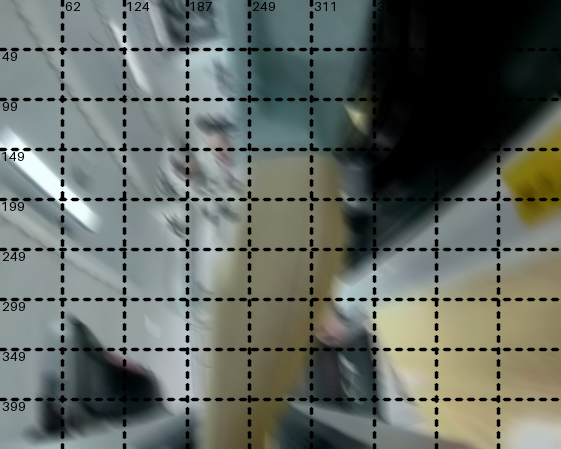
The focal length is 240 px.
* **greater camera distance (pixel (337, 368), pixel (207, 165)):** pixel (207, 165)
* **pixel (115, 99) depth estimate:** 322 cm
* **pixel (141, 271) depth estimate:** 332 cm
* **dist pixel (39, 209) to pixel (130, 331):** 206 cm
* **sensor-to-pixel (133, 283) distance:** 284 cm
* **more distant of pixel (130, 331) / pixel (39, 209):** pixel (130, 331)
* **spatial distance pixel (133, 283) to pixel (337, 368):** 291 cm
